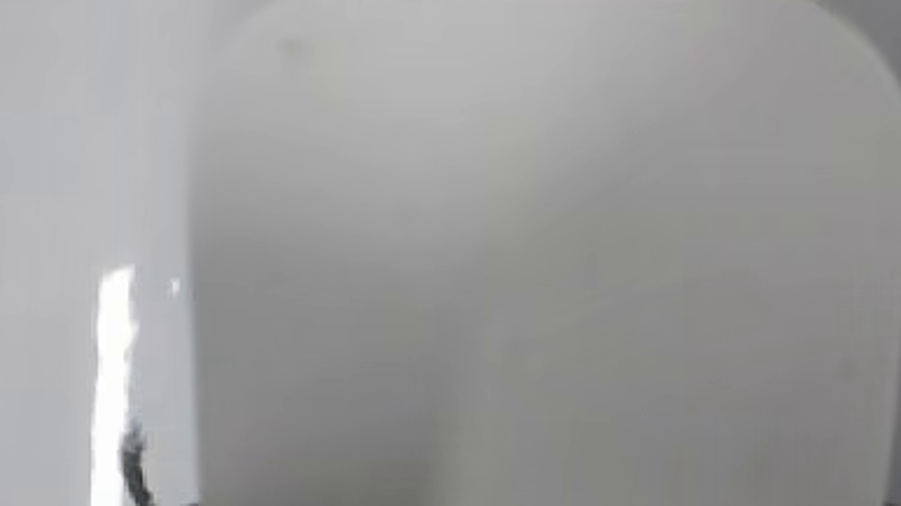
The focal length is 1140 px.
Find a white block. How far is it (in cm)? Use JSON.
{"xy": [549, 446], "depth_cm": 9.9}
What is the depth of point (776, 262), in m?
0.095
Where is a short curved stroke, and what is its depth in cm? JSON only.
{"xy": [138, 479], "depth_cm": 17.3}
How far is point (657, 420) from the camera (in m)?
0.098
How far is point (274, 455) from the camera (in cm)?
10.0
